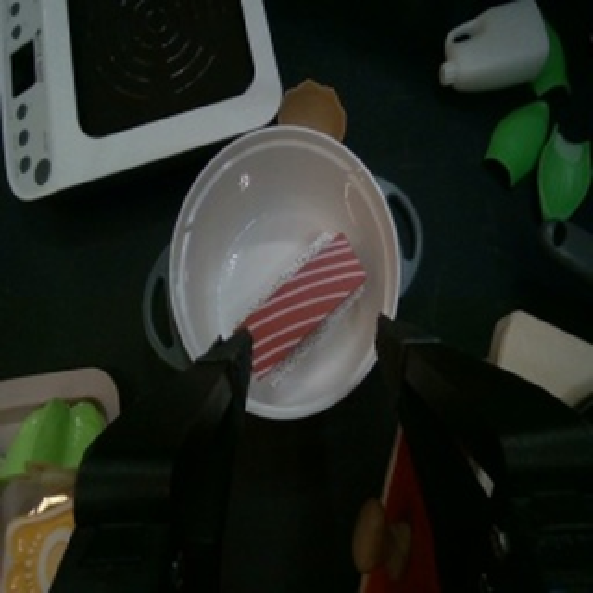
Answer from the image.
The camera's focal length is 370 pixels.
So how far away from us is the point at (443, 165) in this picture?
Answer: about 241mm
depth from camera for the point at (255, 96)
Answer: about 232mm
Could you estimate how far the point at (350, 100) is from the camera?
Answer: about 253mm
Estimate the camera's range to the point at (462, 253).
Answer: about 226mm
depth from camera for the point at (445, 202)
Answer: about 234mm
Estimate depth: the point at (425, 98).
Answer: about 253mm
